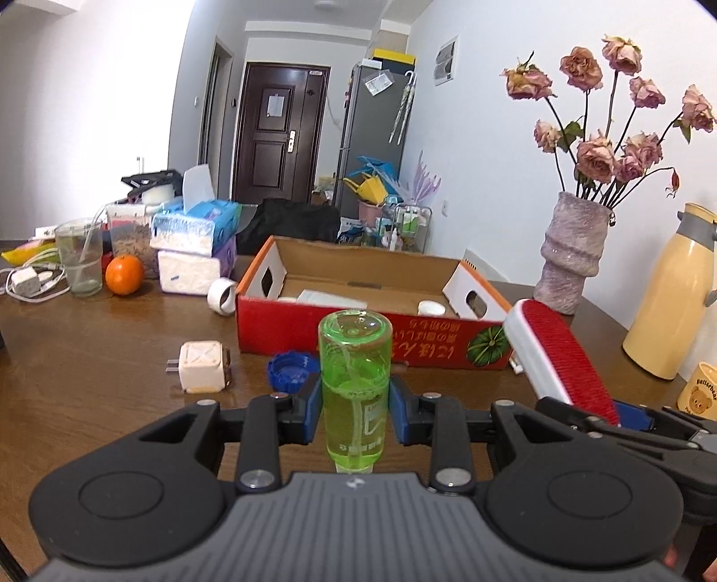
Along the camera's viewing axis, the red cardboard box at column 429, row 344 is 0.36 m out.
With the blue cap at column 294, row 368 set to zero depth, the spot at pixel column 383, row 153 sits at 2.53 m.
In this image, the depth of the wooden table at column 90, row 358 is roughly 0.28 m.
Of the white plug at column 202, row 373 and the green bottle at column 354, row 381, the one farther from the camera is the white plug.
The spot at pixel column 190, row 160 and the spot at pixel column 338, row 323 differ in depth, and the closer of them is the spot at pixel column 338, row 323.
